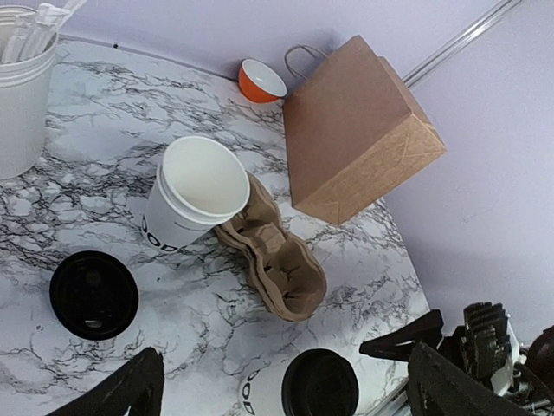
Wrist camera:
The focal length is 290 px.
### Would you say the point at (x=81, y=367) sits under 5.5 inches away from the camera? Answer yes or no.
no

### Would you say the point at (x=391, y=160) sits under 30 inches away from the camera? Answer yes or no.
yes

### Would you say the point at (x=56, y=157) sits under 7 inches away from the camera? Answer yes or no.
no

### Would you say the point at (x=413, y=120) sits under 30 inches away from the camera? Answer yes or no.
yes

